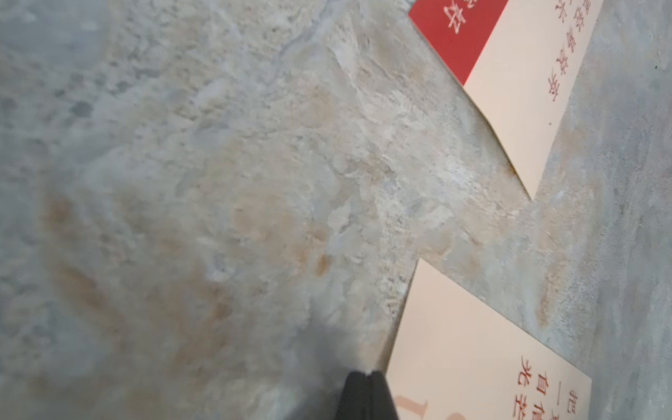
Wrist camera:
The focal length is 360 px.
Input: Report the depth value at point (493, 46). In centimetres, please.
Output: Approximately 15.2 cm.
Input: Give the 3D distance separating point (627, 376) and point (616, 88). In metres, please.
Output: Approximately 0.198 m.
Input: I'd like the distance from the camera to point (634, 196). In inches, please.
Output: Approximately 10.3 in.
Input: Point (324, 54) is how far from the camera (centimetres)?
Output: Approximately 10.6 cm.
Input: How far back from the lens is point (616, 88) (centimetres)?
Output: Approximately 24.1 cm.
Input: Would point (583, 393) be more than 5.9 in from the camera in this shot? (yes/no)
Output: Yes.
